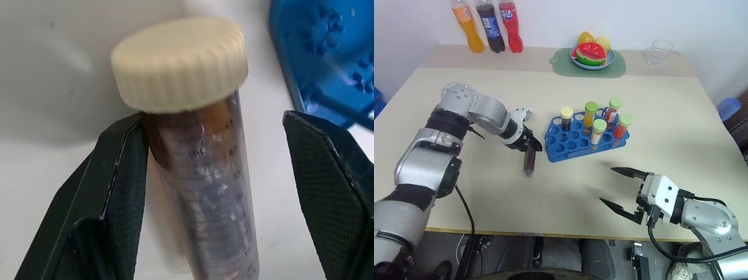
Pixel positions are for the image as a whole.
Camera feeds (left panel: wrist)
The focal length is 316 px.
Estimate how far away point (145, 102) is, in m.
0.082
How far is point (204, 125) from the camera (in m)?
0.086
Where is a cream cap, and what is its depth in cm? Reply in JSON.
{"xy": [180, 64], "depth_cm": 7.6}
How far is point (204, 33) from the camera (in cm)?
9.0
